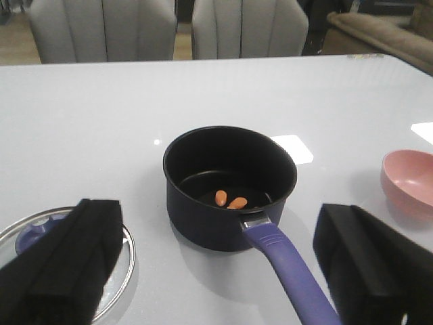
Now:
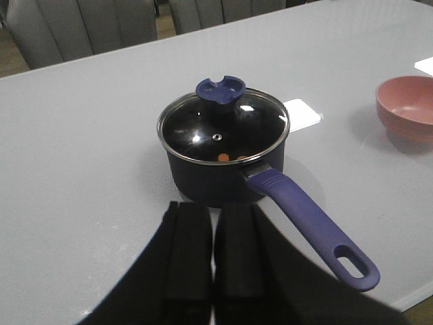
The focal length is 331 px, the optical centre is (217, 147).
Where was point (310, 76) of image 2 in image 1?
[317, 128]
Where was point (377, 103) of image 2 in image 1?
[382, 171]
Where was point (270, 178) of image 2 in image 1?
[269, 235]
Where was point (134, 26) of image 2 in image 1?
[153, 41]
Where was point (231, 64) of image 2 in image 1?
[242, 100]
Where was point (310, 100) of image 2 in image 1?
[314, 153]
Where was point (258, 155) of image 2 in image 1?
[261, 209]
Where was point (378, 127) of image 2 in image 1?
[378, 195]
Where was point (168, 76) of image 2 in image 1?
[179, 99]
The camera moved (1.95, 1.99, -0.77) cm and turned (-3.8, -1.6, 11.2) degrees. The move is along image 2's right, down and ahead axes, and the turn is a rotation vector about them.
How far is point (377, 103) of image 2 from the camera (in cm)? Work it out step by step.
Match in image 1: (382, 171)
Lens distortion: small
With the camera's turn undone = (382, 171) rotated by (3.8, 1.6, -11.2) degrees = (393, 115)
Parallax in x = 393 − 377 = 16 px
Pixels from centre = 393 − 217 = 176 px
Depth = (focal length × move right − pixels from centre × move ahead) ÷ parallax = (331 × 1.95 − 176 × (-0.77)) ÷ 16 = (645.45 − (-135.52)) ÷ 16 = 780.97 ÷ 16 = 48.8 cm
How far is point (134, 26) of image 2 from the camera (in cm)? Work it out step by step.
Match in image 1: (153, 41)
Lens distortion: small
With the camera's turn undone = (153, 41) rotated by (3.8, 1.6, -11.2) degrees = (139, 31)
Parallax in x = 139 − 134 = 5 px, too small to triangulate
Estimated depth ≈ 124.2 cm
